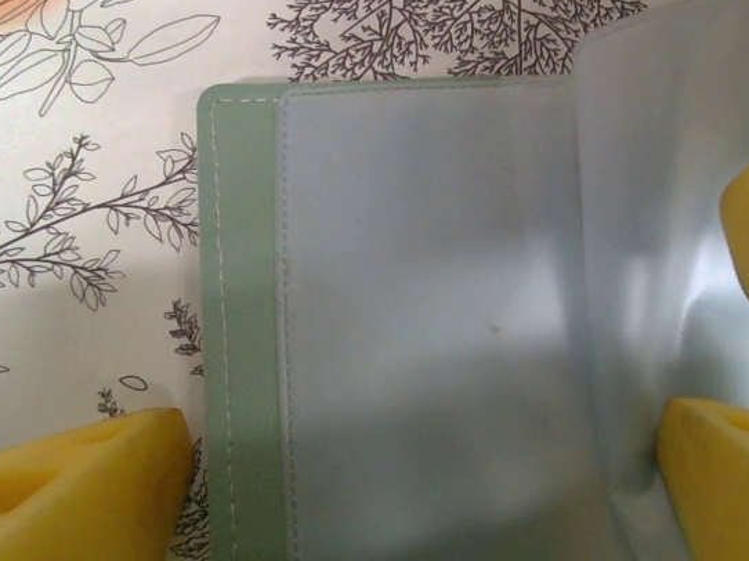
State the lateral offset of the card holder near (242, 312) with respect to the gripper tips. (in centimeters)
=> I'd say 3.1 cm to the left.
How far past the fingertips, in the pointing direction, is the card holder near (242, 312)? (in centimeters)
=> Approx. 0.6 cm.
